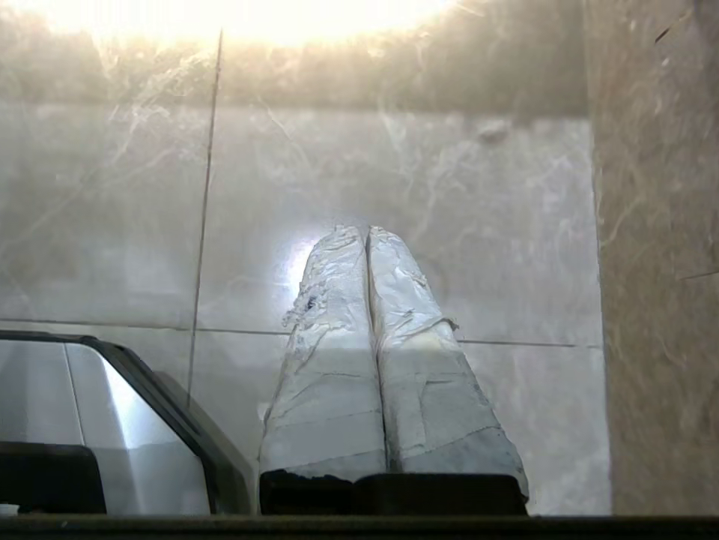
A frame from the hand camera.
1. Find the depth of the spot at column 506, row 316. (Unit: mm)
656
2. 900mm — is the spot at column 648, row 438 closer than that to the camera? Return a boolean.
True
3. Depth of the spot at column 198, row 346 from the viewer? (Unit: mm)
620
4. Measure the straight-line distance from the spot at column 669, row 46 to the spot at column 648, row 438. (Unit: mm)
444
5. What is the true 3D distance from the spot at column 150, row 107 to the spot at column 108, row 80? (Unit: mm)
79
